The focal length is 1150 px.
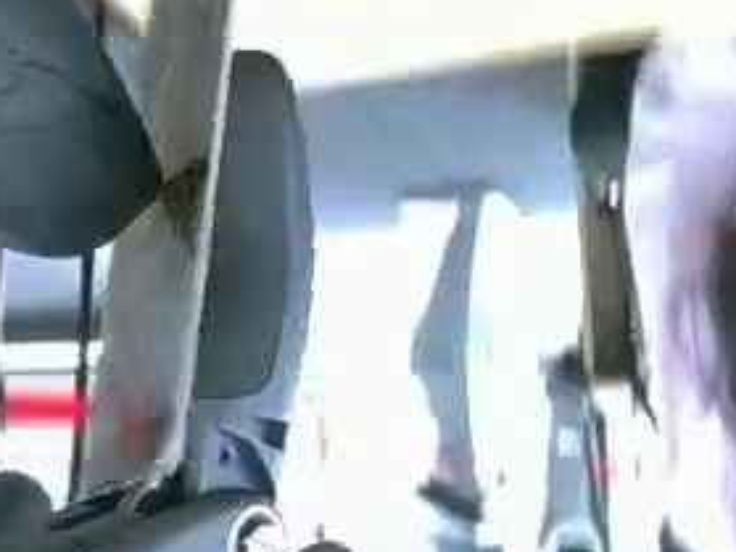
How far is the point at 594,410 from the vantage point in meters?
1.777

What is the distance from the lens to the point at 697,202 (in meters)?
0.793

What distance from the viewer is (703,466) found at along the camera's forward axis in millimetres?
820

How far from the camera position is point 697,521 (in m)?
0.836
